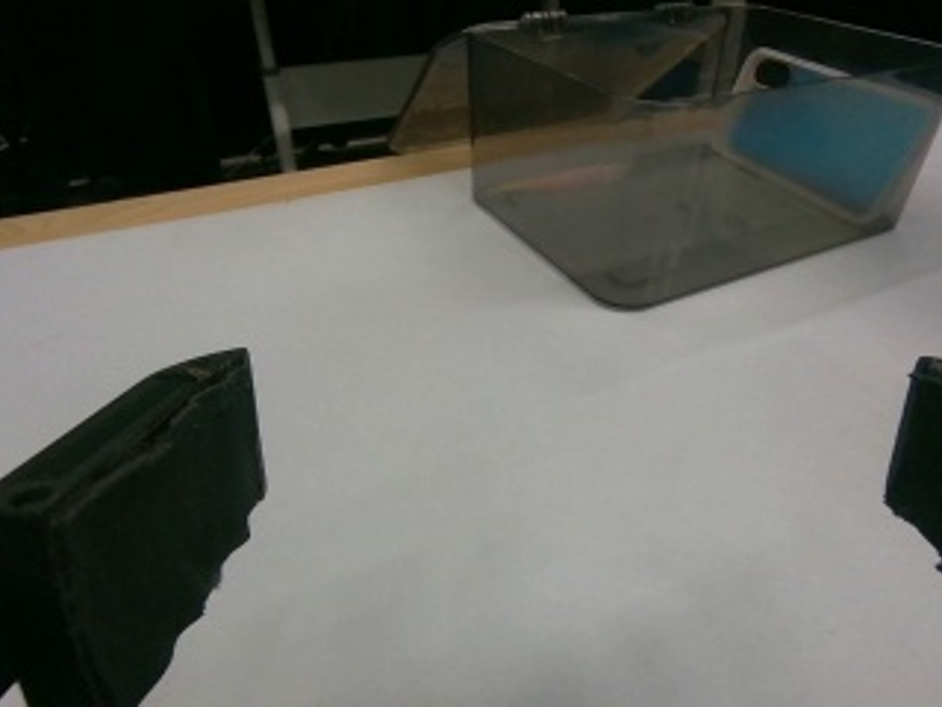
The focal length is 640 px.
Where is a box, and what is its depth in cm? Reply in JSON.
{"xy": [687, 190], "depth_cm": 28.0}
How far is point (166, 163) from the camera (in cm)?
155.1
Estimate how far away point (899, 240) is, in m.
0.379
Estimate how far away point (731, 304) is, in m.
0.318
